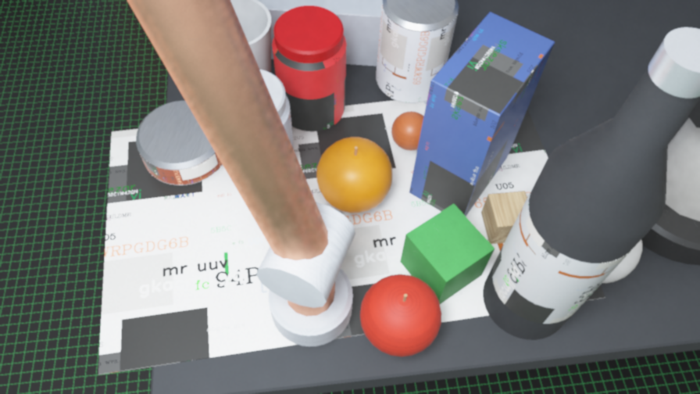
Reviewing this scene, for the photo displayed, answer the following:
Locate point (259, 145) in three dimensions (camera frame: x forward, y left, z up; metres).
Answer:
(0.321, 0.048, 0.027)

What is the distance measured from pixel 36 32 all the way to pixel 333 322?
4.886 feet

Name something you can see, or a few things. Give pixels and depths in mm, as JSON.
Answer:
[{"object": "can", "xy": [413, 45], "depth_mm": 583}, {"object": "box", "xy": [476, 112], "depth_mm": 455}, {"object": "cube", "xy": [501, 214], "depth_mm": 544}]

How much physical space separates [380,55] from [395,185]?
0.139m

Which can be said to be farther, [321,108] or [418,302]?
[321,108]

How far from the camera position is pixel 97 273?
1.243 m

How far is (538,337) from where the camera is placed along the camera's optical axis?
514mm

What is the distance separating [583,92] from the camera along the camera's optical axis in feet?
2.208

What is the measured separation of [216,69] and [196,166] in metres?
0.307

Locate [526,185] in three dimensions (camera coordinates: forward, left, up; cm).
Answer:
(60.4, -17.6, 1.1)

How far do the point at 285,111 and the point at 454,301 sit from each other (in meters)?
0.225

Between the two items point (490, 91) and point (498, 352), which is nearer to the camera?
point (490, 91)

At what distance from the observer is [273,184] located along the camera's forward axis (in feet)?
1.131

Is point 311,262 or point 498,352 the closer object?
point 311,262

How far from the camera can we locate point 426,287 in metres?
0.487

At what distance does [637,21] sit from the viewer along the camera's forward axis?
0.737 metres

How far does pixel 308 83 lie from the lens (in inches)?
22.25

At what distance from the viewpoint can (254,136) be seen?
12.41 inches
